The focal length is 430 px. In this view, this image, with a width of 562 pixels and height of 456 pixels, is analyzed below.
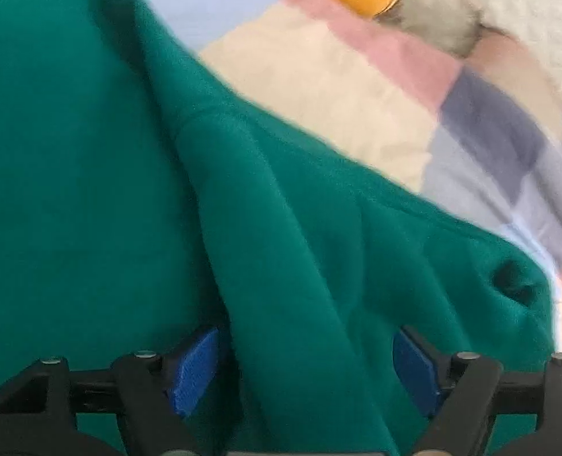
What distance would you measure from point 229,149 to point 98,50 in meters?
0.097

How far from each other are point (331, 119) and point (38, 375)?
13.16 inches

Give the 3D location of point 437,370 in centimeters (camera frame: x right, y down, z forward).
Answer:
(3.7, 3.4, 9.3)

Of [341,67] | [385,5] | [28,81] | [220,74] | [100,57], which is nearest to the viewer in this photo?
[28,81]

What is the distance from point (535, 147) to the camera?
1.667ft

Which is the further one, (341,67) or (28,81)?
(341,67)

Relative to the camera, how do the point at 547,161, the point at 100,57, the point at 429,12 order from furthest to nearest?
the point at 429,12
the point at 547,161
the point at 100,57

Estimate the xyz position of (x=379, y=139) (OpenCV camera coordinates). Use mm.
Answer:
(95, -86, 402)

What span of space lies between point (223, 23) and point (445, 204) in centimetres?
28.0

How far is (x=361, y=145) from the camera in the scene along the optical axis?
1.248ft

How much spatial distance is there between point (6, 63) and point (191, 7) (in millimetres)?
229

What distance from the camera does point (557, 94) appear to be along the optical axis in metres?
0.666

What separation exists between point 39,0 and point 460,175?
0.440 meters

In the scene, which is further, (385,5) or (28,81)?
(385,5)

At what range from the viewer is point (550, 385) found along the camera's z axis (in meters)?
0.072

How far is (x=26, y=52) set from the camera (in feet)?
0.524

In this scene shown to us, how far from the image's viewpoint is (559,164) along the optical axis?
0.512m

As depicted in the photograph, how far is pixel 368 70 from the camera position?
0.451 m

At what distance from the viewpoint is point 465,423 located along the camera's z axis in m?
0.066

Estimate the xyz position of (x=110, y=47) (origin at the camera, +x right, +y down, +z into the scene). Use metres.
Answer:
(-0.088, -0.092, 0.192)

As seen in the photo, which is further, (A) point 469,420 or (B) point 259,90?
(B) point 259,90

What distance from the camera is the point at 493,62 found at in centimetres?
63.1

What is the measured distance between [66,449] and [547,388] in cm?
9.5
